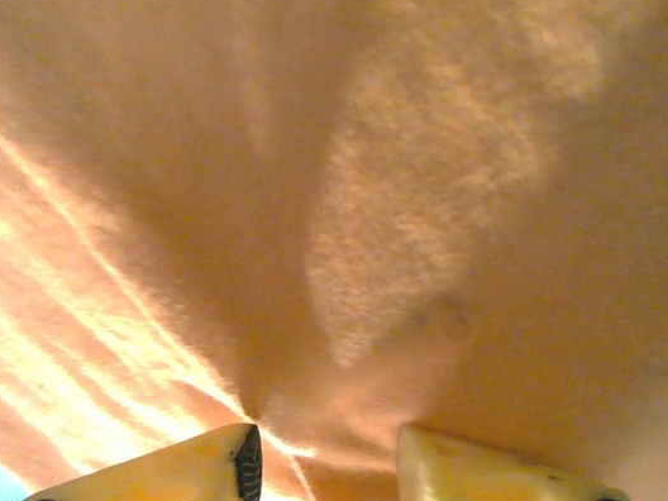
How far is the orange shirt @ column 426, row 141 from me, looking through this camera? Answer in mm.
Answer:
62 mm.
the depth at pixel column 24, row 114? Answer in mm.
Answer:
78 mm.
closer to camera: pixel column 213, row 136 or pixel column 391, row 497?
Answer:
Pixel column 213, row 136.
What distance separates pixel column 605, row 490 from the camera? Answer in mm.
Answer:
65 mm.
